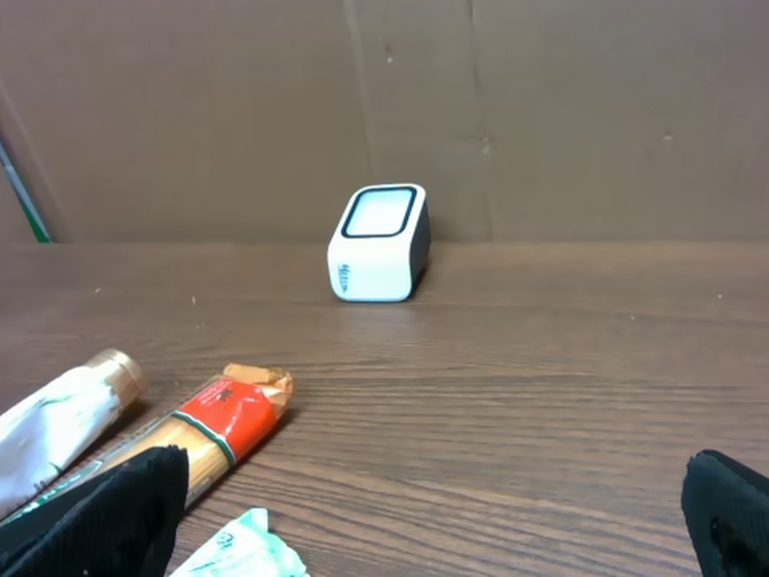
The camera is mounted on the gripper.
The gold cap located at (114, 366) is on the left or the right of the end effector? left
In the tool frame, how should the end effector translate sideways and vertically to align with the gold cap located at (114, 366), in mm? 251 mm to the left, 154 mm down
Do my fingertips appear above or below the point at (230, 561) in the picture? above
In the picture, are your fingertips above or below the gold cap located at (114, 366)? below
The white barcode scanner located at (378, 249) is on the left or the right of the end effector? left
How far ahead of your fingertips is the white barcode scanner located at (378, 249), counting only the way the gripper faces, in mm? 416 mm
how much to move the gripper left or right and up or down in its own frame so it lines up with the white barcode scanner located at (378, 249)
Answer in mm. 57 mm to the left, 111 mm down
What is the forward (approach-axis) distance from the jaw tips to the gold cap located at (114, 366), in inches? 10.6 in
